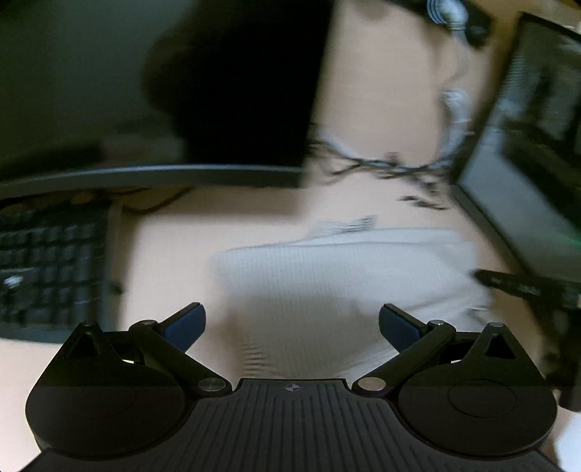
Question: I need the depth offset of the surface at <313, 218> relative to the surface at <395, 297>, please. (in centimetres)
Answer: ~8.5 cm

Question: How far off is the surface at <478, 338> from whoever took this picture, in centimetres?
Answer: ~7.3 cm

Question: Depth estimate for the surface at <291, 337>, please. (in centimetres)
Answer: ~20.5 cm

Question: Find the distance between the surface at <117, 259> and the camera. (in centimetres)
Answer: ~22.2 cm

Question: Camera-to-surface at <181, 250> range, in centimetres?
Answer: ~24.8 cm

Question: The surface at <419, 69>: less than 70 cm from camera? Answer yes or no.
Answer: yes

